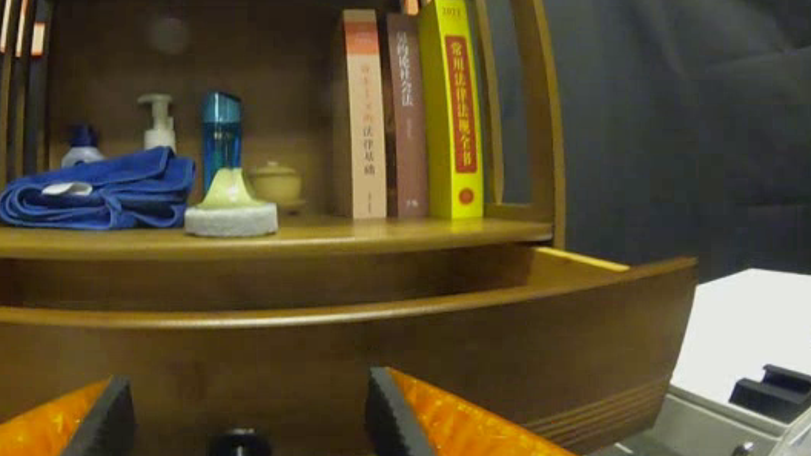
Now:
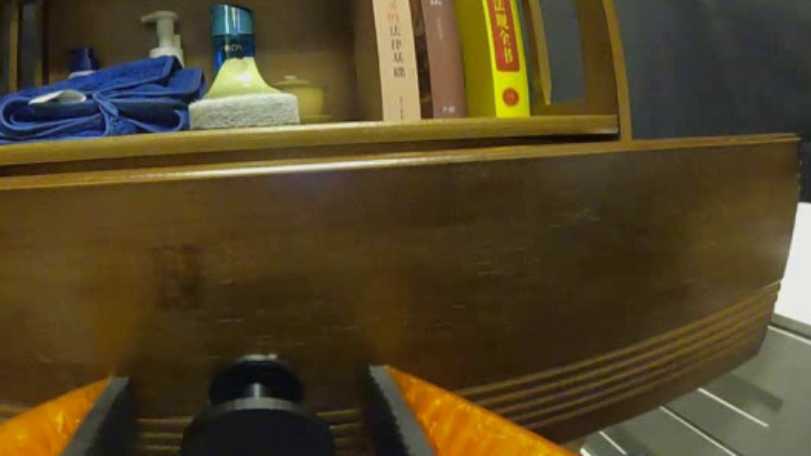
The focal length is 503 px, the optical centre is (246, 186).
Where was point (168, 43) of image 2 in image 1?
[162, 126]
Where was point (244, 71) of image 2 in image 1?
[233, 184]
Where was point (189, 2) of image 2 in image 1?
[182, 81]
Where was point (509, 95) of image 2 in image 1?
[465, 195]
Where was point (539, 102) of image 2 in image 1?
[491, 202]
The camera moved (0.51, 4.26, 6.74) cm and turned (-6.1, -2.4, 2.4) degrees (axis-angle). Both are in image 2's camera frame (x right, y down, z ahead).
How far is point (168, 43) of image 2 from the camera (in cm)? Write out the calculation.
Match in image 1: (162, 126)
Lens distortion: too large to triangulate
Depth ~ 65.7 cm
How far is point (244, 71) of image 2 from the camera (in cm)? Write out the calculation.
Match in image 1: (233, 184)
Lens distortion: too large to triangulate
Depth ~ 38.1 cm
